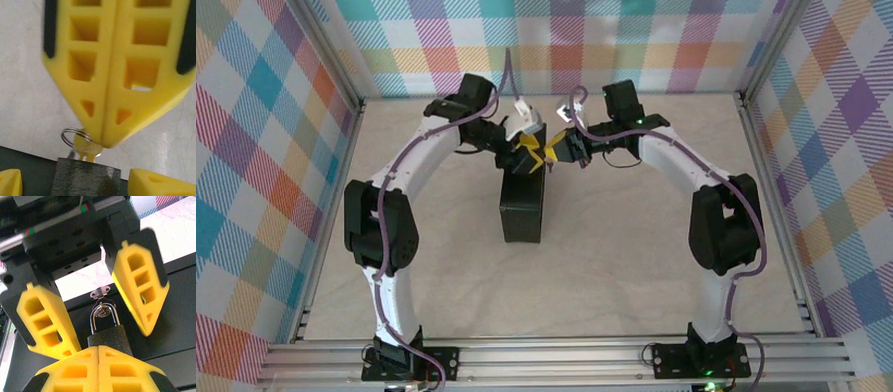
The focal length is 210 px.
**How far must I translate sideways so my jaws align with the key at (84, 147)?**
4 millimetres right

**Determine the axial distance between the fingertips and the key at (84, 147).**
10 millimetres

